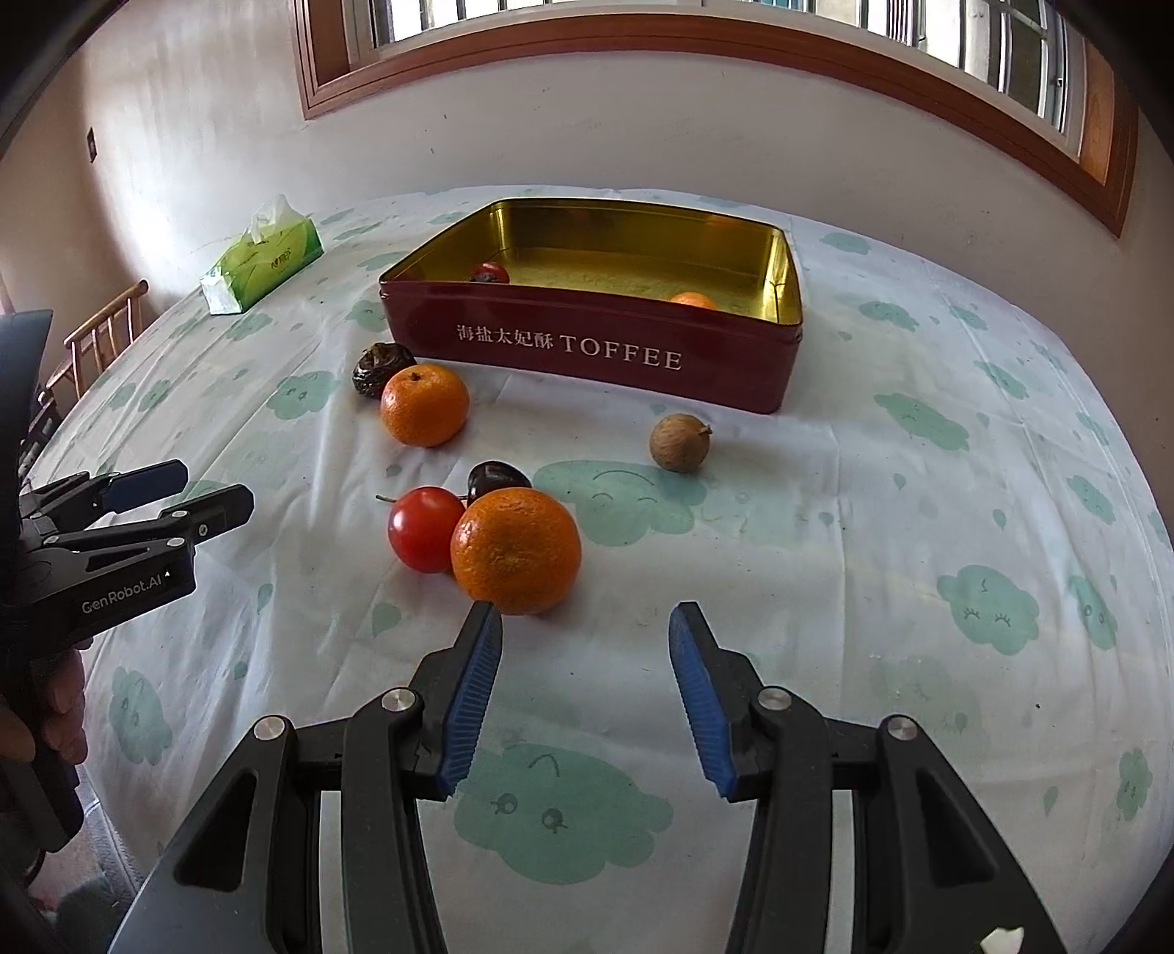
### Would the green tissue pack be left of centre in a horizontally flipped copy of this image?
No

### Moving from the small brown fruit at x=679, y=445 to the green tissue pack, does the horizontal pixel coordinate increase?
No

### Which side of the small brown fruit at x=679, y=445, right or left in the camera view, faces away from the red tomato at x=422, y=521?
Right

### For a time-of-flight sensor at the lens, would the red tomato at x=422, y=521 or the green tissue pack return its echo earlier? Answer the green tissue pack or the red tomato at x=422, y=521.
The red tomato

